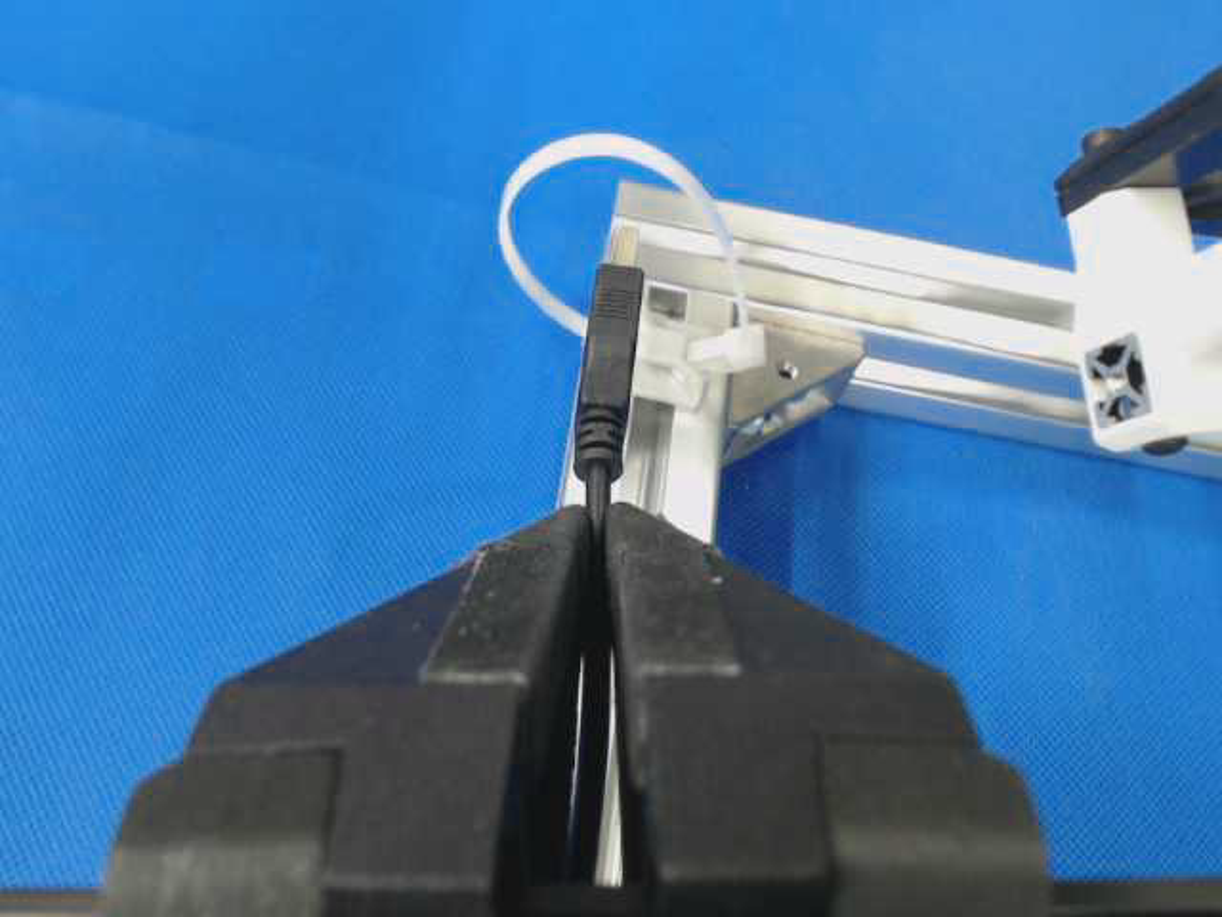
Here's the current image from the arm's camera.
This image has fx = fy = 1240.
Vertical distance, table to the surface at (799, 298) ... 3 centimetres
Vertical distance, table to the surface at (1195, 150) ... 14 centimetres
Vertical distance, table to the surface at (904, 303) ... 3 centimetres
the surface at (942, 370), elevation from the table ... 2 centimetres
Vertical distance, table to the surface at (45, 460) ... 0 centimetres
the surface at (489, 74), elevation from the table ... 0 centimetres
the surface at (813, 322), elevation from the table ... 3 centimetres
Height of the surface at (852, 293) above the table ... 3 centimetres
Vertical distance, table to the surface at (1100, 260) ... 12 centimetres
